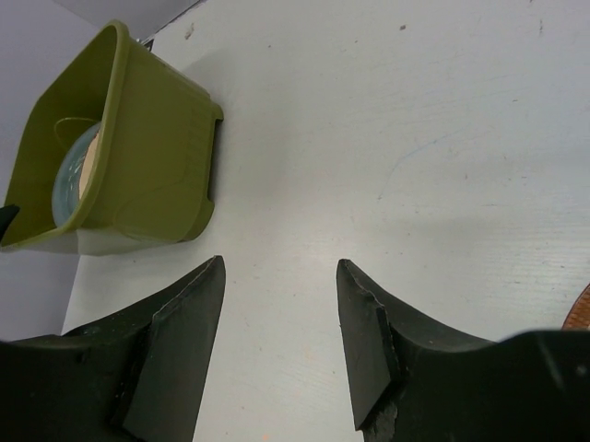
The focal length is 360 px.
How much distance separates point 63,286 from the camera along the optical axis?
78.7 cm

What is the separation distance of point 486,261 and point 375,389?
0.735 feet

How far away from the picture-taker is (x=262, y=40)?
1.707 feet

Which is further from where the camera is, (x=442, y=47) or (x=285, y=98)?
(x=285, y=98)

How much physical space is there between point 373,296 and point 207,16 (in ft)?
2.29

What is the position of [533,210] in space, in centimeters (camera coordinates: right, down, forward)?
(17.0, -1.1, 25.5)

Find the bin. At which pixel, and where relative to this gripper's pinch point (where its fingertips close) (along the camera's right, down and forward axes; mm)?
(138, 157), offset (-170, -95, 256)

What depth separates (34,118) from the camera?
62.9 centimetres

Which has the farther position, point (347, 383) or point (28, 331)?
point (28, 331)

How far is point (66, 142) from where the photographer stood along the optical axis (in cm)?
66.8

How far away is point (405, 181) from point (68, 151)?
59.3cm

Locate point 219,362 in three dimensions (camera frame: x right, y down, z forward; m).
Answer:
(-0.089, 0.161, 0.425)

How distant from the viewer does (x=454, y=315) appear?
0.27 m

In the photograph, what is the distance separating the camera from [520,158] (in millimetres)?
268

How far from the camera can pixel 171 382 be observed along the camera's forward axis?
88mm

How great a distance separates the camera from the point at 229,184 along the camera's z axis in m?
0.49

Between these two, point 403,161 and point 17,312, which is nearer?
point 403,161

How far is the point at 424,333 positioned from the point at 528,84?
28.6 cm
